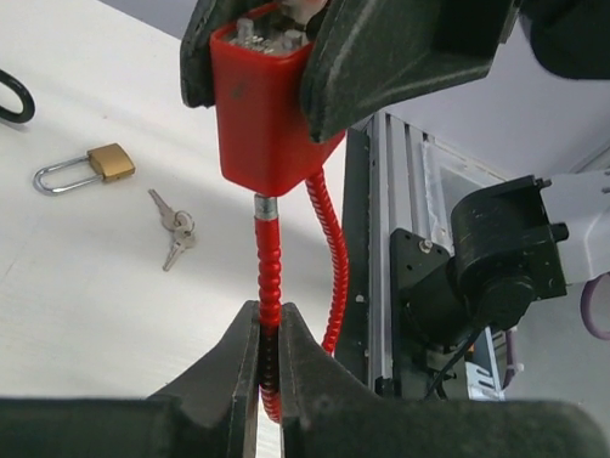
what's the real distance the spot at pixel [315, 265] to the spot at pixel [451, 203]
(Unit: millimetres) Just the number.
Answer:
244
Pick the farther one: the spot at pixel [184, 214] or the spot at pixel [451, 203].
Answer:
spot at pixel [451, 203]
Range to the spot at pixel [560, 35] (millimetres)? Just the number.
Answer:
204
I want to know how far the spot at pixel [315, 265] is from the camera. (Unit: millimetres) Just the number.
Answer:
420
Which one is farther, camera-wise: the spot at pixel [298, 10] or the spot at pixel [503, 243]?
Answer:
spot at pixel [503, 243]
